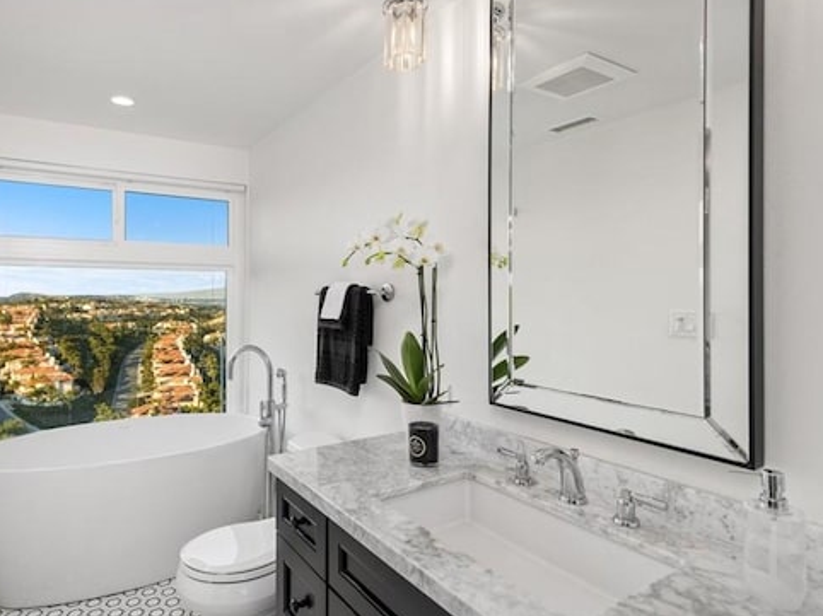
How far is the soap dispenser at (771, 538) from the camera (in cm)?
85.6
